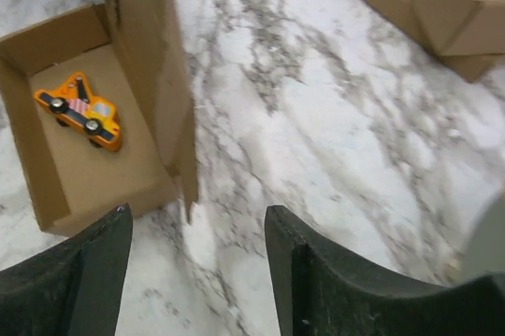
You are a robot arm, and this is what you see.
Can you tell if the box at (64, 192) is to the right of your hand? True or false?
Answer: false
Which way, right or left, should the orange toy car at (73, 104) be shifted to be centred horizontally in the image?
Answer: right
